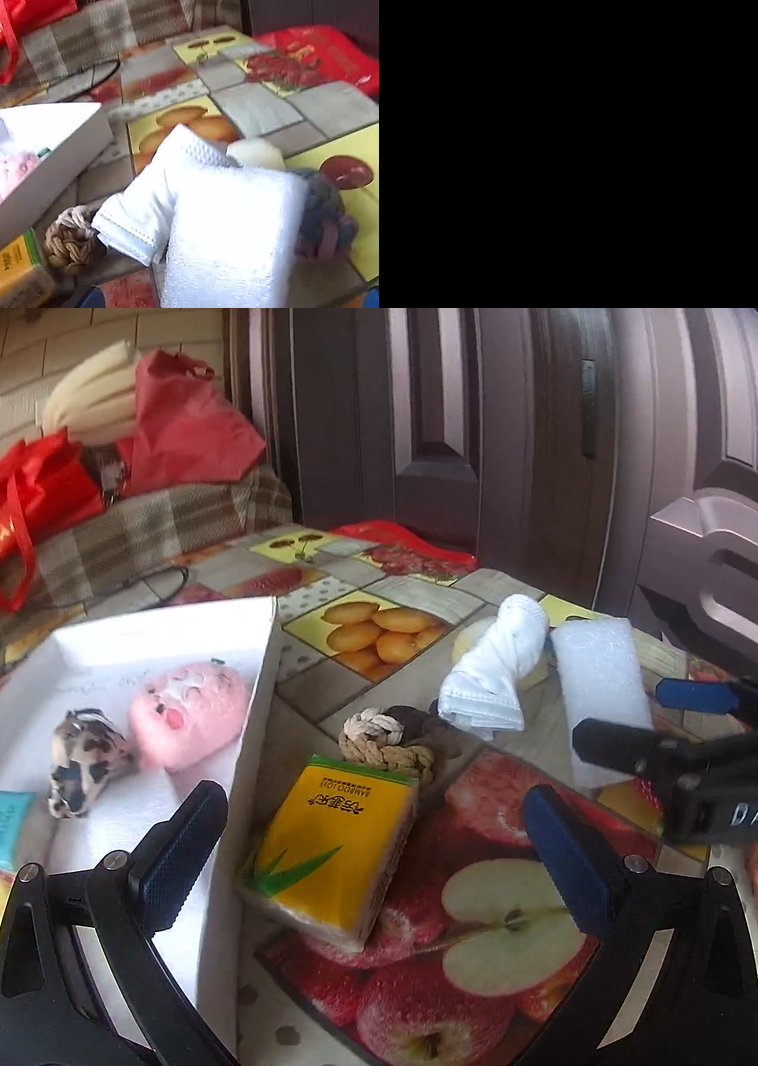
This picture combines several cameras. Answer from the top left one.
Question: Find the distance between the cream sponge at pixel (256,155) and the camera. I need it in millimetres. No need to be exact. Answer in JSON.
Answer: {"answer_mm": 199}

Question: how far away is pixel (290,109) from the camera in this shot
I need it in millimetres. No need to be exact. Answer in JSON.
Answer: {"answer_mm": 273}

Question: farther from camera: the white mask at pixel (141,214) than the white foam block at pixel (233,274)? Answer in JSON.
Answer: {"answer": true}

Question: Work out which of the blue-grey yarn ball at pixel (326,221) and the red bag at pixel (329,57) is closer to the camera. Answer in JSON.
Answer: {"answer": "blue-grey yarn ball"}

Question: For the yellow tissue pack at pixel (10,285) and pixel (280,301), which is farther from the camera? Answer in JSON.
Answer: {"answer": "yellow tissue pack at pixel (10,285)"}

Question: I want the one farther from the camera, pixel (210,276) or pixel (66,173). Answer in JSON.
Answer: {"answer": "pixel (66,173)"}

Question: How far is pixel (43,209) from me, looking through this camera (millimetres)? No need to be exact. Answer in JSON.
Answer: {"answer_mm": 242}

